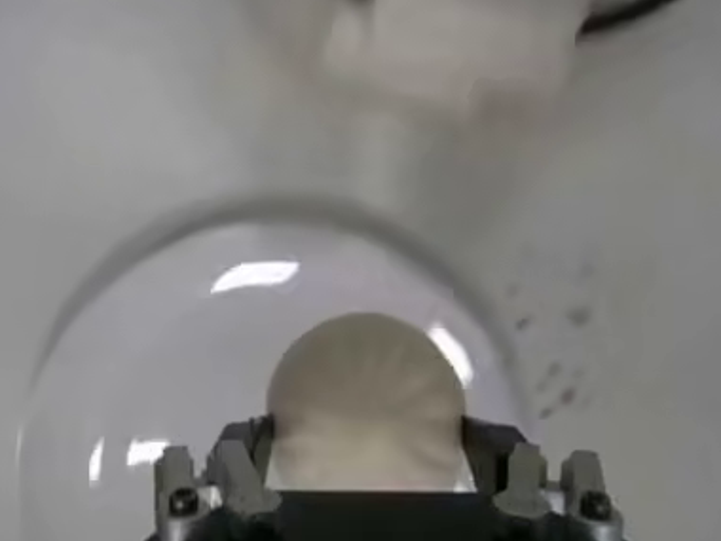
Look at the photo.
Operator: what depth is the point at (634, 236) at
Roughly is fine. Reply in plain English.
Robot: Somewhere near 45 cm.
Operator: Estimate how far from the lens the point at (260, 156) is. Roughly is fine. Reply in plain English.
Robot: Somewhere near 42 cm.
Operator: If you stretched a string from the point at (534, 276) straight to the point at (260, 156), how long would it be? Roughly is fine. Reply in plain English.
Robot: Estimated: 20 cm.
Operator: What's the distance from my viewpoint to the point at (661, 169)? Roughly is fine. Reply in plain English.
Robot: I'd estimate 45 cm.
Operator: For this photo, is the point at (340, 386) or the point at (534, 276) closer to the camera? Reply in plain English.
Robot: The point at (340, 386) is closer.
